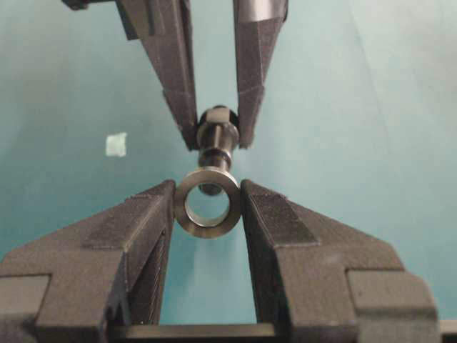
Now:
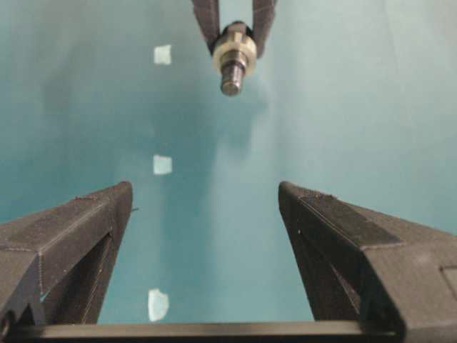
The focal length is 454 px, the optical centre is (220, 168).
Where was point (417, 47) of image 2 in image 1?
[422, 124]
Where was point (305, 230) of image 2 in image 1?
on the gripper
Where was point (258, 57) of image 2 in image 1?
[245, 147]
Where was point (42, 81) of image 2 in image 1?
out of view
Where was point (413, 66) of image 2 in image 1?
[420, 146]
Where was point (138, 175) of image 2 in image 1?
hidden
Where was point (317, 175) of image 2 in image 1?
hidden
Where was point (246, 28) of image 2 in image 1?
[230, 112]
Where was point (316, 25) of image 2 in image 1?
[307, 101]
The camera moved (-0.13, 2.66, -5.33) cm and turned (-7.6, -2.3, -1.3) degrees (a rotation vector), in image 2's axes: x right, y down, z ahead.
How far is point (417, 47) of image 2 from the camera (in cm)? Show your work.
Same point in image 1: (422, 124)
Lens distortion: small
With the camera's turn undone = (422, 124) rotated by (7.6, 2.3, 1.3) degrees = (451, 66)
Disparity in x = 451 - 417 = 34 px
Pixels from centre = 451 - 220 = 231 px
Depth = (focal length × move right - pixels from centre × move ahead) / disparity = (454 × (-0.13) - 231 × (-5.33)) / 34 = (-59.02 - (-1231.23)) / 34 = 1172.21 / 34 = 34.5 cm
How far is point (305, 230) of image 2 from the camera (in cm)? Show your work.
Same point in image 1: it moves with the camera, so can't triangulate
Depth ≈ 12.1 cm
